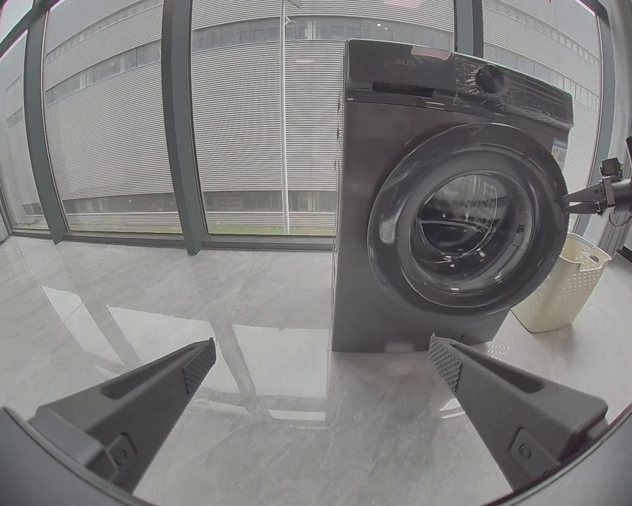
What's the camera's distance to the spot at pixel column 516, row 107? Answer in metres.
Approx. 0.322 m

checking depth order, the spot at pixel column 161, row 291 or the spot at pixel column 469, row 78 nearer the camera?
The spot at pixel column 469, row 78

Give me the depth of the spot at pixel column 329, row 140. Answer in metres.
Approx. 1.083 m

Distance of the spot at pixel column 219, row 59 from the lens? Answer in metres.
Approx. 0.868 m

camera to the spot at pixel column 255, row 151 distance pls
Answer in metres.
Approx. 1.122 m

